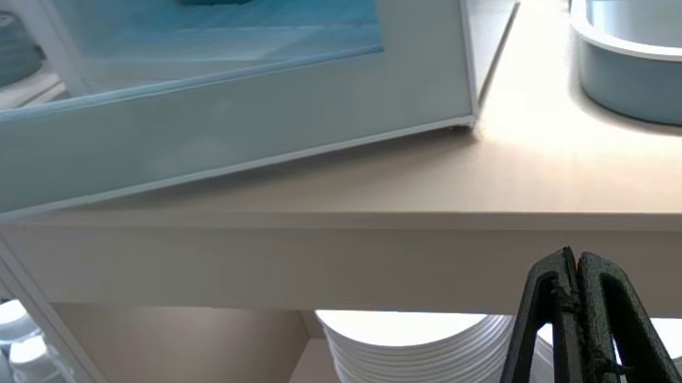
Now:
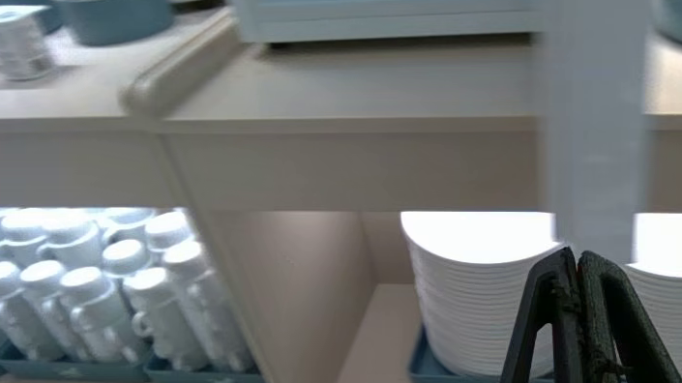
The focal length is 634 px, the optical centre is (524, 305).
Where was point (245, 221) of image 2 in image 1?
[109, 306]
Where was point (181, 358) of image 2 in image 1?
out of view
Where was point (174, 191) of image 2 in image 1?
[4, 282]
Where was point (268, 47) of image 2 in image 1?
hidden
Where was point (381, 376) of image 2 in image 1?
out of view
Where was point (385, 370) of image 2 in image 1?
out of view
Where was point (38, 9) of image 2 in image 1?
out of view
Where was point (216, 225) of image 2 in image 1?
[64, 318]
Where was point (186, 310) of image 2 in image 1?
out of view
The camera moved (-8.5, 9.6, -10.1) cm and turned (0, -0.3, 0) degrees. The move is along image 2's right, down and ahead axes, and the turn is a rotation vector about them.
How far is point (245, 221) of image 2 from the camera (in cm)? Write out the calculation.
Same point in image 1: (109, 306)
Lens distortion: small
Corrected for the turn = (109, 306) rotated by (0, 0.3, 0) degrees = (114, 306)
Disparity in x = 114 - 245 = -131 px
Pixels from centre = 114 - 524 = -410 px
Depth = (focal length · move right - pixels from centre · move ahead) / disparity = (634 · (-8.5) - (-410) · (-10.1)) / (-131) = (-5389 - 4141) / (-131) = -9530 / (-131) = 72.7 cm
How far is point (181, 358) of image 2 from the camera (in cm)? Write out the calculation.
Same point in image 1: out of view, so can't triangulate
Depth by eye ≈ 96.9 cm
